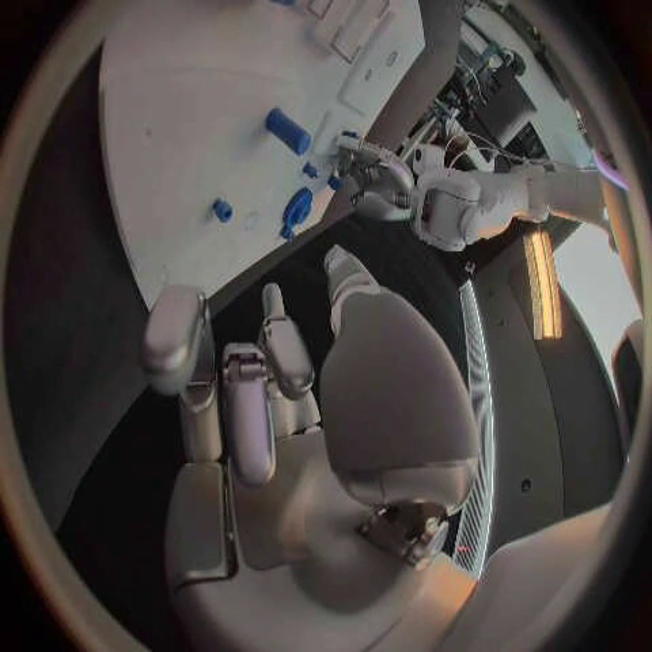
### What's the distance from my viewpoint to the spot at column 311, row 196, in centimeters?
Approximately 27.1 cm

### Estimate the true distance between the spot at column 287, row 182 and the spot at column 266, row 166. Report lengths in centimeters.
Approximately 6.2 cm

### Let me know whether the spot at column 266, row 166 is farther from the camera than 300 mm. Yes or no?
No

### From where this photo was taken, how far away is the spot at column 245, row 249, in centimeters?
Approximately 23.4 cm

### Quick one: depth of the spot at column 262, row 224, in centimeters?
Approximately 23.1 cm

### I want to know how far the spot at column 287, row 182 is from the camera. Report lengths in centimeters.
Approximately 20.6 cm

